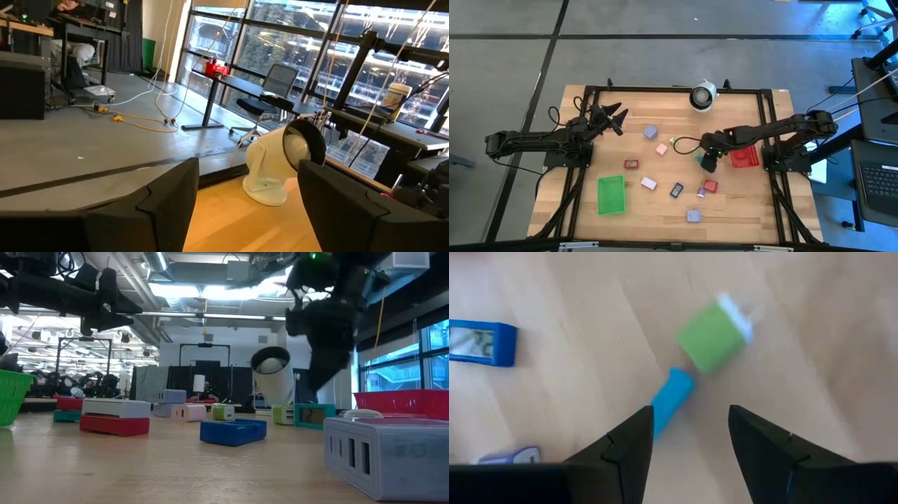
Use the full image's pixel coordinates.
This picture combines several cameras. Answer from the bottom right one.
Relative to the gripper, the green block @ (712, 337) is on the right.
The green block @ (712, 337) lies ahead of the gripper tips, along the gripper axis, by 0.035 m.
